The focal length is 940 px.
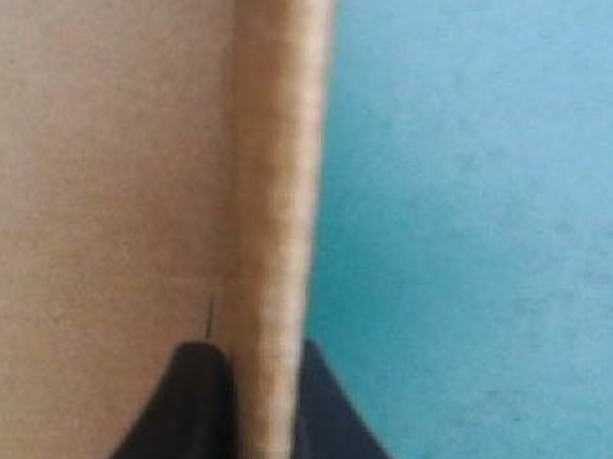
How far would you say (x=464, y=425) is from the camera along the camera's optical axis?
193 millimetres

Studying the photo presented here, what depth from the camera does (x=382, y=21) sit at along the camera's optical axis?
0.18 metres

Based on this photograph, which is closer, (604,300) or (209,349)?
(209,349)

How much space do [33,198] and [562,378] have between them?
0.355 ft

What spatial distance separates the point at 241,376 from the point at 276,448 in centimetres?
1.4

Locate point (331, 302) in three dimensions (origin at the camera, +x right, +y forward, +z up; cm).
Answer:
(0.5, 18.8, -1.4)

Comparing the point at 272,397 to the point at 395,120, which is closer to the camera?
the point at 272,397

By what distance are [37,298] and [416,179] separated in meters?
0.08

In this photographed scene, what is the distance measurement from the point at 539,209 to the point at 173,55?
0.08 metres

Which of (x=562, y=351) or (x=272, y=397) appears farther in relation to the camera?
(x=562, y=351)

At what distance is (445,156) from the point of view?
0.602 ft

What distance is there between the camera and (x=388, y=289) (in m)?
0.19

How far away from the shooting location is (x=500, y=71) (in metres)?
0.18

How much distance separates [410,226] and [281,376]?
0.08 metres

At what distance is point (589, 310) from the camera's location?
0.622 ft

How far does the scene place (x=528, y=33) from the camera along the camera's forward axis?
7.07 inches

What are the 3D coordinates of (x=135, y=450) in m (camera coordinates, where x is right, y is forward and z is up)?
(-0.017, 0.092, -0.021)

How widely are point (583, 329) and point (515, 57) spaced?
2.16 inches

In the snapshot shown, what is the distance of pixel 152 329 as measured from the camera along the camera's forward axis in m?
0.17

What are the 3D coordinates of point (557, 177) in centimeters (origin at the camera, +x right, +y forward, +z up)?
(4.8, 18.5, 1.0)

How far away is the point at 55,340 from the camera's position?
0.568ft
